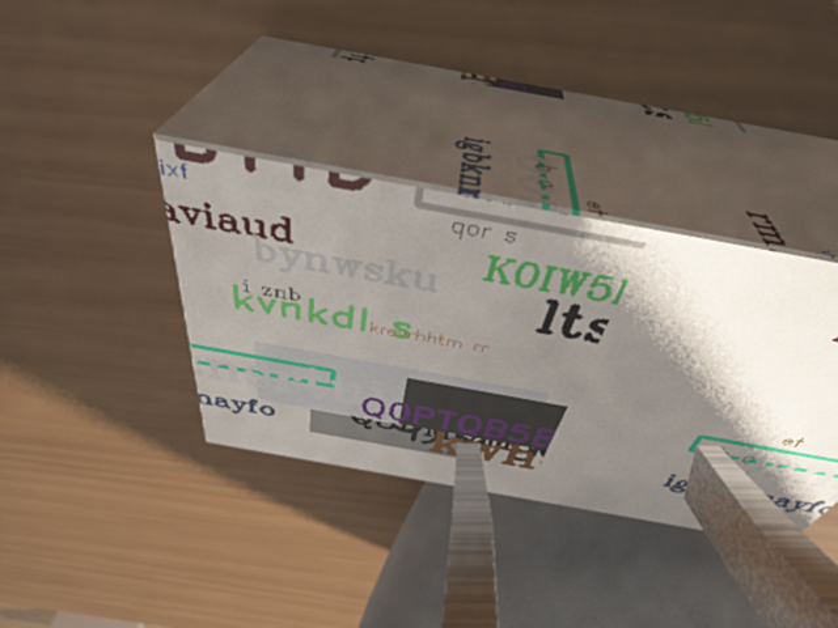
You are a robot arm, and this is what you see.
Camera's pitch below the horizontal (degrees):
49°
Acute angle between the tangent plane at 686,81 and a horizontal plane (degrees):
0°
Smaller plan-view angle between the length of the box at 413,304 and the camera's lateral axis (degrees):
8°
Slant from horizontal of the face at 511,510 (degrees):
76°
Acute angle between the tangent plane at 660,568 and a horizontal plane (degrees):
79°
